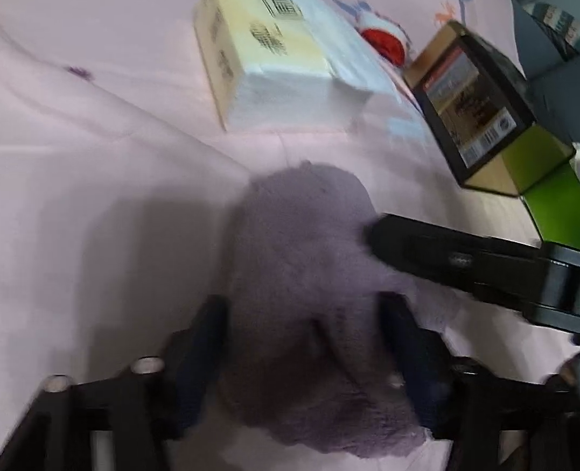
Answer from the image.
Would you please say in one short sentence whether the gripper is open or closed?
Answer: The gripper is open.
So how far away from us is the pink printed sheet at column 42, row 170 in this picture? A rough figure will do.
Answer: 12cm
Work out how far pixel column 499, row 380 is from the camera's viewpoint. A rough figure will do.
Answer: 7cm
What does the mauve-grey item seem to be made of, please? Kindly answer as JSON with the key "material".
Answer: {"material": "soft, fuzzy fabric"}
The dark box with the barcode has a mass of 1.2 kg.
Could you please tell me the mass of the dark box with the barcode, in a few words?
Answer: It is 1.2 kg.
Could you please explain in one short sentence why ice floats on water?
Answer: Ice floats because it is less dense than liquid water.
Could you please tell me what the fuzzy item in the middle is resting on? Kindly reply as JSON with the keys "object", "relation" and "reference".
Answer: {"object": "fuzzy item", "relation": "on", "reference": "pale pink sheet"}
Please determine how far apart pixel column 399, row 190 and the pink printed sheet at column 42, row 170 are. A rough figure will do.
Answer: 21cm
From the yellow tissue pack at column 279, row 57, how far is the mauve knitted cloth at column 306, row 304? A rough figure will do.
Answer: 12cm
